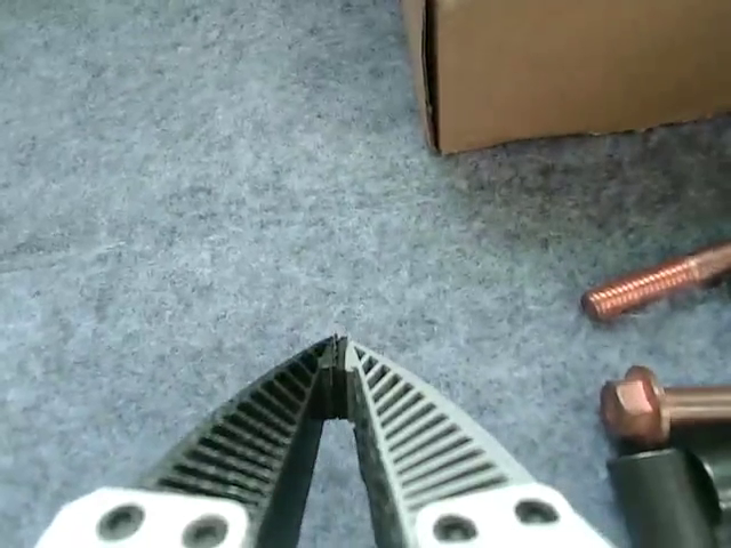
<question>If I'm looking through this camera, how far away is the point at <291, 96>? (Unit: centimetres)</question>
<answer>17 cm.</answer>
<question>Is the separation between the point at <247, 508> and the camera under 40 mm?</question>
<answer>No.</answer>
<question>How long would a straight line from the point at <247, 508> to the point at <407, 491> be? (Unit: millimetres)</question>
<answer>24 mm.</answer>
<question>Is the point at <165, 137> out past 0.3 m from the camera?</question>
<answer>No.</answer>
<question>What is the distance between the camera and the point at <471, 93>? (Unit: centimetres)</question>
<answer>14 cm.</answer>
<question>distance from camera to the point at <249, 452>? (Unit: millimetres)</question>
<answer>88 mm.</answer>
